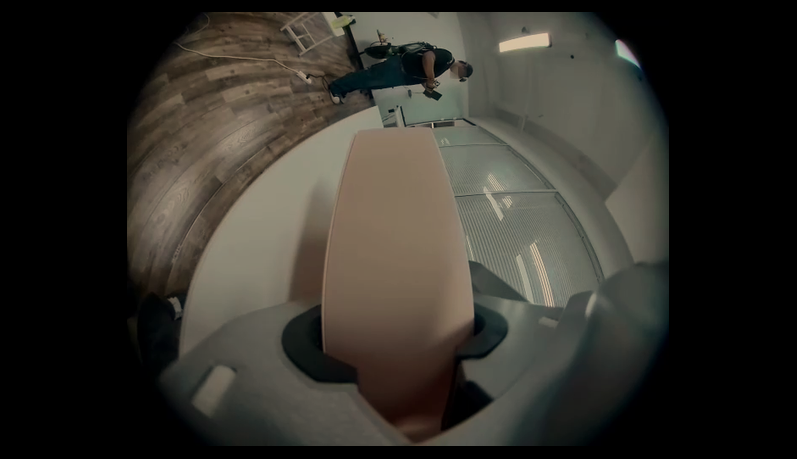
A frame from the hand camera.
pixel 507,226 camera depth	0.753 m.
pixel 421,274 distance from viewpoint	0.068 m.
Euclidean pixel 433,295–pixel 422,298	0.007 m.
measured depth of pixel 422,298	0.063 m.
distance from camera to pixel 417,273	0.068 m.
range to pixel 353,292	0.064 m.
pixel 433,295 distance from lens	0.063 m.
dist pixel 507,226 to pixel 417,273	1.036 m.
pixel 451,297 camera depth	0.062 m.
